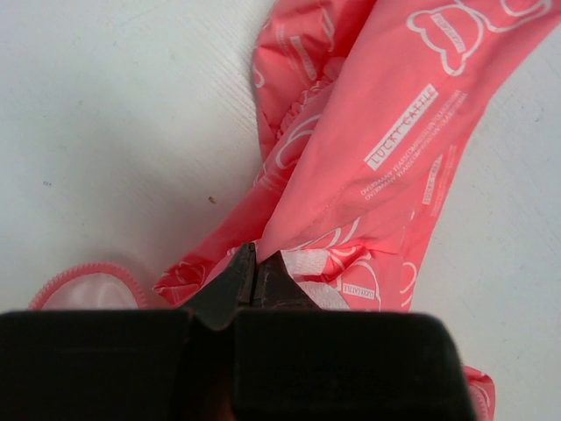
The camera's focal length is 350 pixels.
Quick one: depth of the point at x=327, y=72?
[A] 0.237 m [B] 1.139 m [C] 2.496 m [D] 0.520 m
A
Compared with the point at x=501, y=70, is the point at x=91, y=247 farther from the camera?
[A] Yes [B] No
A
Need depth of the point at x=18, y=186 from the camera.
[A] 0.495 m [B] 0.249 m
B
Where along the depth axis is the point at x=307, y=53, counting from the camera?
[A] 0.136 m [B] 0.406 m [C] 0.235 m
C
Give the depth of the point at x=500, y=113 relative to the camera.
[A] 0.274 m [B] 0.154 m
A
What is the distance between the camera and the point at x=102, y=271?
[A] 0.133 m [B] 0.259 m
B
